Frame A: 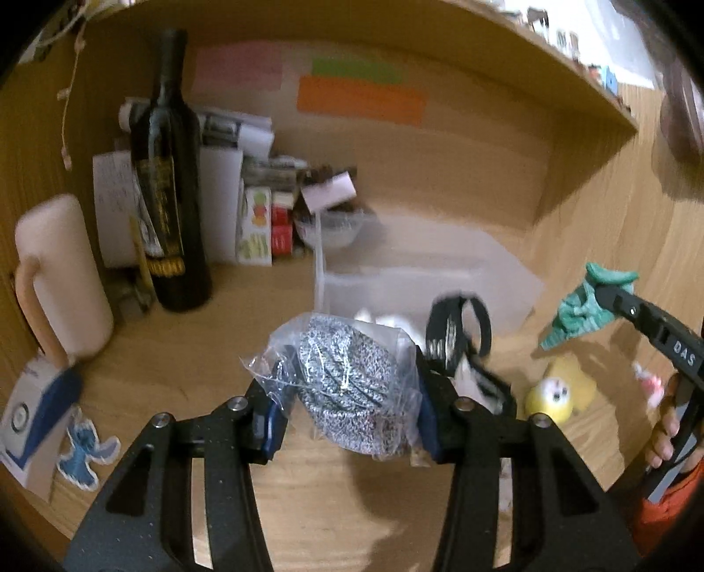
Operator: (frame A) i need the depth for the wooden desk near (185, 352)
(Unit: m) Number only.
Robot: 0.214
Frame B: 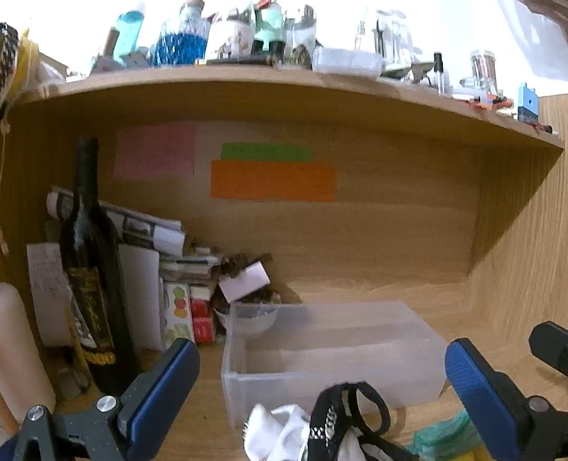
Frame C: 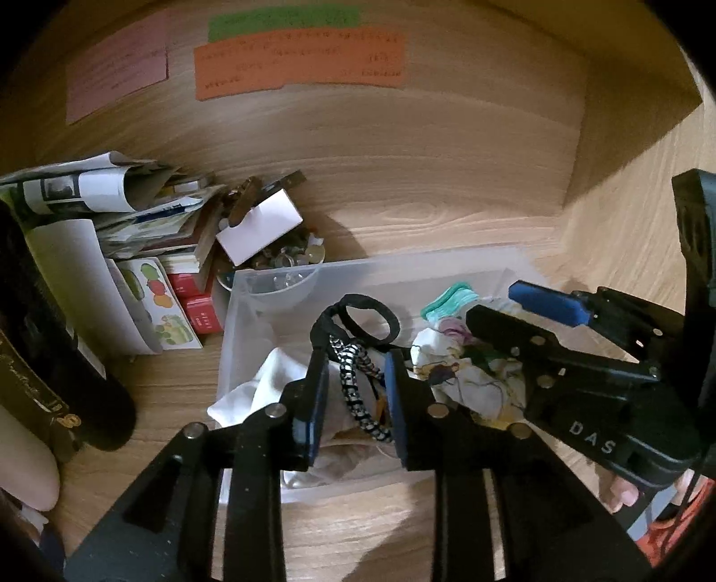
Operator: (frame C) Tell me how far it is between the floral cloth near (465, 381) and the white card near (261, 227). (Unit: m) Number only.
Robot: 0.190
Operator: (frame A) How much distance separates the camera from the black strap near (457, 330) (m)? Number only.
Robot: 0.173
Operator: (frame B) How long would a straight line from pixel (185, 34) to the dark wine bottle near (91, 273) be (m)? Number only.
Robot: 0.267
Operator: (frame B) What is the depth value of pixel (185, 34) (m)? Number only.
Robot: 0.263
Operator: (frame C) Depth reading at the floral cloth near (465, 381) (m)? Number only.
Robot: 0.140
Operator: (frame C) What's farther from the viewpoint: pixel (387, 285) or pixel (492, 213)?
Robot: pixel (492, 213)
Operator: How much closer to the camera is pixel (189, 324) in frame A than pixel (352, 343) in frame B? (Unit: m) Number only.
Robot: 0.177
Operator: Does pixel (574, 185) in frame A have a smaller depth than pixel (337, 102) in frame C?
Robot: No.
